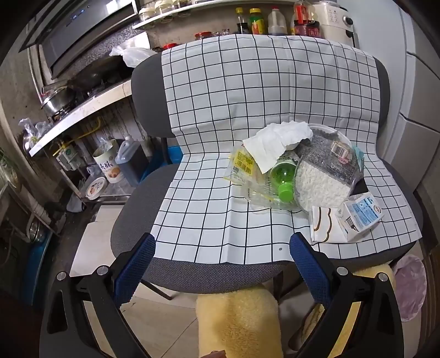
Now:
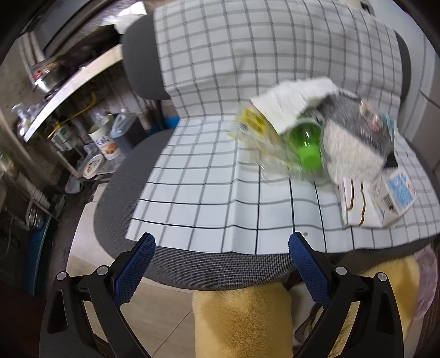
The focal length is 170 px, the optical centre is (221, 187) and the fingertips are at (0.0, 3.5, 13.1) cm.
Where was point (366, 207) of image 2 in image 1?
[332, 227]
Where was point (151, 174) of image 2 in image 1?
[162, 204]
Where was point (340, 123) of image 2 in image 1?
[312, 162]
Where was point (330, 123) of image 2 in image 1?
[304, 163]
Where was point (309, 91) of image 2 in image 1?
[287, 138]
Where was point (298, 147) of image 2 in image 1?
[279, 183]
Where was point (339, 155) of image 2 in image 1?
[310, 188]
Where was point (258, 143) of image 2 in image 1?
[246, 181]
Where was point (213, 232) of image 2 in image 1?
[213, 249]
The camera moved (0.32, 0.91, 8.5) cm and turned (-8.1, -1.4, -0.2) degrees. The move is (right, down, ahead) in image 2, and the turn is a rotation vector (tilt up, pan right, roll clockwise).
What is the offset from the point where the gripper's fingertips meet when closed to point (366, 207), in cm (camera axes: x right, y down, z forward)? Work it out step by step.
Same point in image 1: (332, 227)
Lens distortion: too large to triangulate
Depth by eye ≈ 17.4 cm
Right of the camera ≈ 20.5 cm
Down from the camera ≈ 2.8 cm
Offset = (right, down, depth) - fingertips = (20.5, 2.8, 17.4) - (0.0, 3.5, 13.1) = (20.5, -0.7, 4.3) cm
Between the fingers? no
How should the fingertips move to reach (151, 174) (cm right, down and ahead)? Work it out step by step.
Same point in image 1: (162, 204)
Lens distortion: too large to triangulate
Depth by eye ≈ 32.0 cm
Right of the camera ≈ -14.2 cm
Down from the camera ≈ -2.6 cm
Offset = (right, down, depth) - fingertips = (-14.2, -2.6, 32.0) - (0.0, 3.5, 13.1) = (-14.2, -6.1, 18.9) cm
Between the fingers? no
